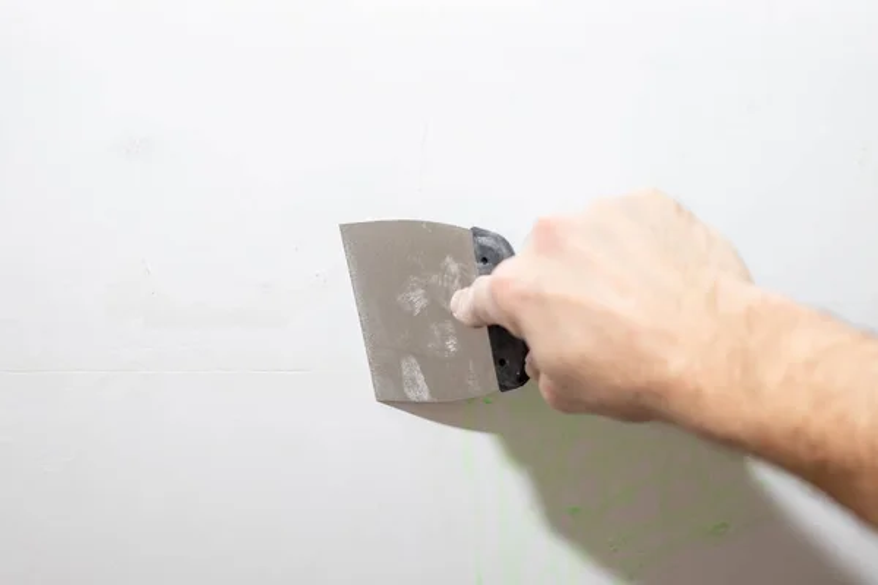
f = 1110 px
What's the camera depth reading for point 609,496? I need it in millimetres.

649 mm

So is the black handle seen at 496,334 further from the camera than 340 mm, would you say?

yep

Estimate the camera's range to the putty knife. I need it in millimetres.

611 mm

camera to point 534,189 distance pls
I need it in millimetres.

584 mm

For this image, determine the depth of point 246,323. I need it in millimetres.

625 mm

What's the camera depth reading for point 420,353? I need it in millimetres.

621 mm

